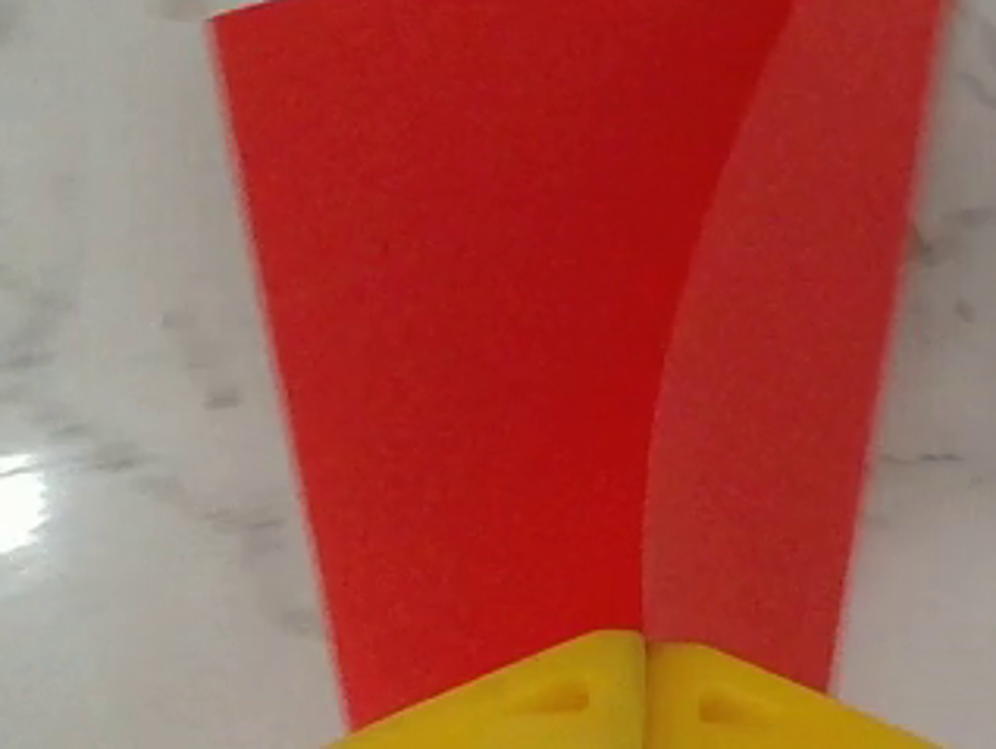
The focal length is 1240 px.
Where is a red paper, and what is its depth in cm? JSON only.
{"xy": [581, 183], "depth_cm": 13.4}
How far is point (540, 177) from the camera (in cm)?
13.4
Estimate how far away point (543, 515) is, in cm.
13.4
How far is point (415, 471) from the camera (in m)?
0.135
